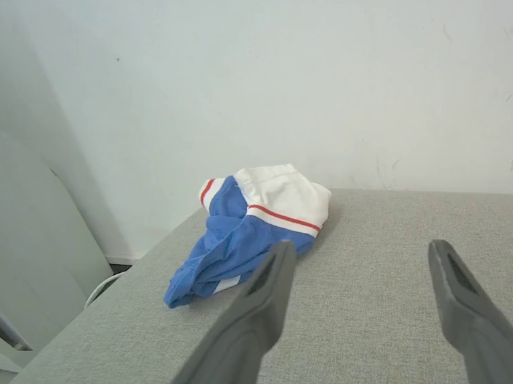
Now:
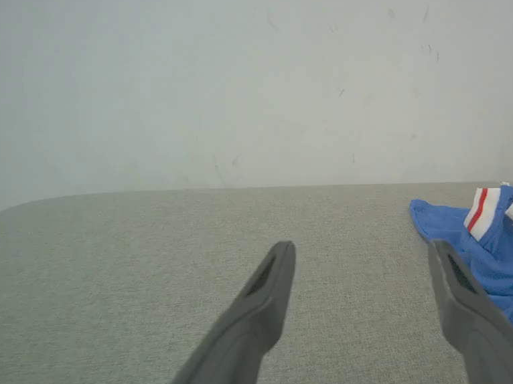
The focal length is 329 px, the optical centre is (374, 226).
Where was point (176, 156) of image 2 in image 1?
[348, 158]
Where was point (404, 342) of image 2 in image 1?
out of view
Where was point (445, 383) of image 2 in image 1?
out of view
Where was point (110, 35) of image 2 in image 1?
[310, 55]
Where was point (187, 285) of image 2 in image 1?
[373, 280]
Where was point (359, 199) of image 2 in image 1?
out of view
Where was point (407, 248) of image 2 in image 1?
out of view
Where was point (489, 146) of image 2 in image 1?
out of view
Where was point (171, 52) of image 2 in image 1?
[356, 67]
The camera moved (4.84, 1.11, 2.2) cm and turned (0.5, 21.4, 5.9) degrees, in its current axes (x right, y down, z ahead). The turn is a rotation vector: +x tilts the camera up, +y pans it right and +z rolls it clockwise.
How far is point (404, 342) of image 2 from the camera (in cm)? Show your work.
Match in image 1: out of view, so can't triangulate
Depth ≈ 25.3 cm
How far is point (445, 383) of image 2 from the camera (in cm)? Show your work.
Match in image 1: out of view, so can't triangulate
Depth ≈ 23.1 cm
